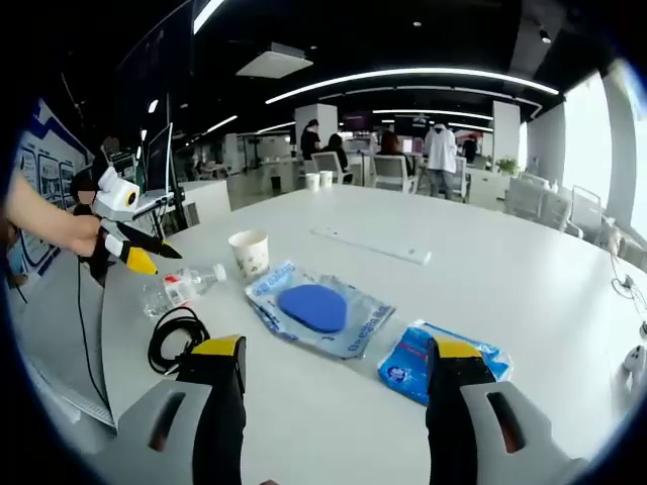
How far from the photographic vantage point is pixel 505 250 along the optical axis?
1.393 feet

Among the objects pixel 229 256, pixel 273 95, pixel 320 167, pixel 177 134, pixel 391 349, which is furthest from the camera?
pixel 273 95

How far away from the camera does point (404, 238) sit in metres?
0.504

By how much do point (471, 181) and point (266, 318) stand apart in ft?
9.911

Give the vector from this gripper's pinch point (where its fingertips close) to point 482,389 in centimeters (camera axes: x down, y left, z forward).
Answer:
(-0.6, -4.0, -8.0)

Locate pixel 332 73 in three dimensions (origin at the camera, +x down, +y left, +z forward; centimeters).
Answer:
(-354.2, 4.4, 331.2)

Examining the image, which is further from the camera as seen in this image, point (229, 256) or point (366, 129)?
point (366, 129)

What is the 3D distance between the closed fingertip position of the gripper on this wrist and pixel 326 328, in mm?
136

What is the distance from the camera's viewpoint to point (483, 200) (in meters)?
2.355

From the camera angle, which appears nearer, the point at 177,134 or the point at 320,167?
the point at 320,167

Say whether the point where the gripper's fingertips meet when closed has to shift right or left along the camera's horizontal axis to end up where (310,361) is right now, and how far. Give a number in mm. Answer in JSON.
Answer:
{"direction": "left", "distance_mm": 38}

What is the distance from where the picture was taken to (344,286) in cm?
32.6

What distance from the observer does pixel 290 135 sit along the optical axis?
17.270 ft

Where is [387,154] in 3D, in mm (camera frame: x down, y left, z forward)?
(-1116, -648, 2363)

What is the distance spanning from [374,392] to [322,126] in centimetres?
583.6

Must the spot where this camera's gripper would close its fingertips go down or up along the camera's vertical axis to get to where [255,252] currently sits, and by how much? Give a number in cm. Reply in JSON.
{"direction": "up", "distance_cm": 4.6}

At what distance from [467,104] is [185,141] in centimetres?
707.2

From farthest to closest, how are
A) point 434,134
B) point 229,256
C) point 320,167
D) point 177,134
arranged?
point 177,134 > point 320,167 > point 434,134 > point 229,256

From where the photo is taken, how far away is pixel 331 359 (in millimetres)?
222

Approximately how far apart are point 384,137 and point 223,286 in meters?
2.538

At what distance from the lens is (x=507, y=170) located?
2.218 metres

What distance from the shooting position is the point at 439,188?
98.99 inches

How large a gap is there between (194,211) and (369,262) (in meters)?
2.052

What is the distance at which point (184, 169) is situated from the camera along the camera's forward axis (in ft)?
12.720

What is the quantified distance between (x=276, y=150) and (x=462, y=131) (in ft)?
16.310

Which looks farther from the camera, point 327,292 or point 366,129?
point 366,129

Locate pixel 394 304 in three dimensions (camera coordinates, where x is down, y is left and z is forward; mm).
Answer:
(87, -90, 301)
